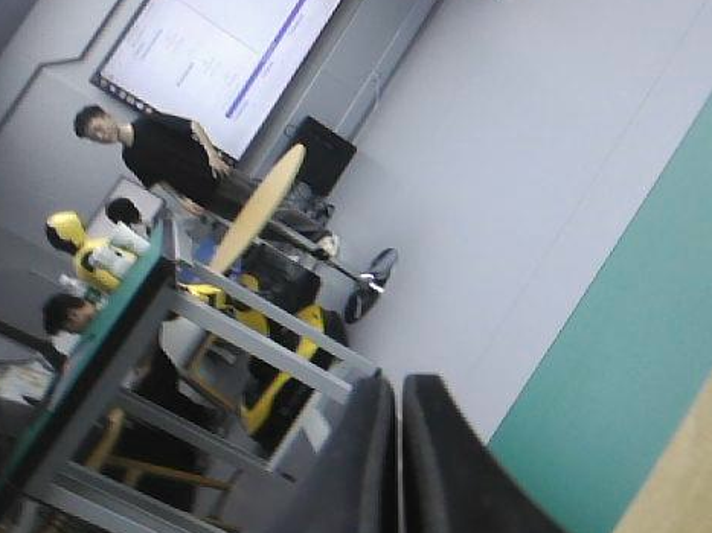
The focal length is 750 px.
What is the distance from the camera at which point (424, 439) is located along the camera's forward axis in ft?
0.313

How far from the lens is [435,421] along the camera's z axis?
100 mm

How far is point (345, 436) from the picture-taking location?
0.098 meters

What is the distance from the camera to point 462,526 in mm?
76

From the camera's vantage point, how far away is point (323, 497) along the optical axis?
8.4 centimetres

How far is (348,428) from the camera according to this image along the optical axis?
100 mm
